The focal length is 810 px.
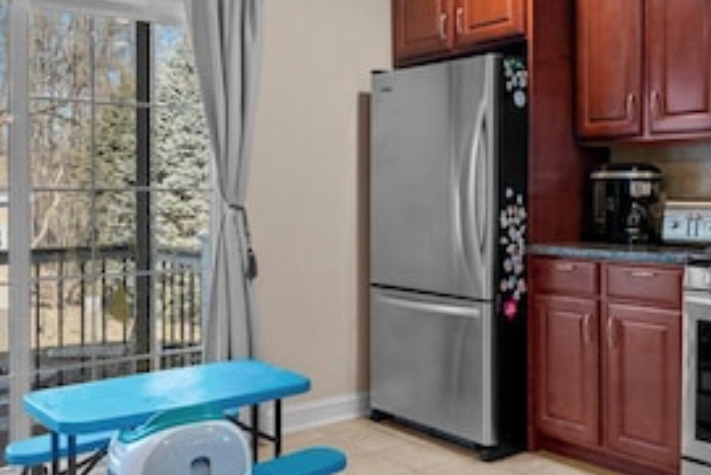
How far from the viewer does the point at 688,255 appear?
3.03 meters

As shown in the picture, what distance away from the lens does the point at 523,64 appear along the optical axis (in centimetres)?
359

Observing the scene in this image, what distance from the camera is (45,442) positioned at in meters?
2.64

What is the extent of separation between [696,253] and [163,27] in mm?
2498

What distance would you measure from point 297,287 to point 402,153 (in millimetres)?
849

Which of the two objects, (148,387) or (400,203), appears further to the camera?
(400,203)

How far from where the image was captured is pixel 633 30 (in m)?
3.48

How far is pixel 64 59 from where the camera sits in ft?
11.3

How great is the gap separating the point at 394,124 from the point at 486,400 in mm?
1388

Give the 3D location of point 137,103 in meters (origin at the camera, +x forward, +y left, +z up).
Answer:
(3.64, 0.97, 0.60)

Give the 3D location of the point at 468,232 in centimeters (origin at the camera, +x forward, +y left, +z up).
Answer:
(361, -51, 3)

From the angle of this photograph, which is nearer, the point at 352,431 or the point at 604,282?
the point at 604,282

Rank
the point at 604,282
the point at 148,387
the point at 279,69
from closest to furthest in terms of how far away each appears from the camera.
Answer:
the point at 148,387, the point at 604,282, the point at 279,69

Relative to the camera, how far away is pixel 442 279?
375 cm

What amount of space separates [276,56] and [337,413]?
185 centimetres

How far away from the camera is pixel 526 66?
3.59 meters

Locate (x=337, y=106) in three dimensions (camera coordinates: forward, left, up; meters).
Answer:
(4.17, 0.09, 0.68)

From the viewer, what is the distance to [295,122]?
4025 millimetres

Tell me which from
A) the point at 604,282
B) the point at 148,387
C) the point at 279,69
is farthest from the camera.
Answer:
the point at 279,69

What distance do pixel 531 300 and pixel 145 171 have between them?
1.84m

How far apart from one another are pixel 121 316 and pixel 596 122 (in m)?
2.32

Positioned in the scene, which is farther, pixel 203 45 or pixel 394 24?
pixel 394 24

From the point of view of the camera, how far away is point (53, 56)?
3.41 metres
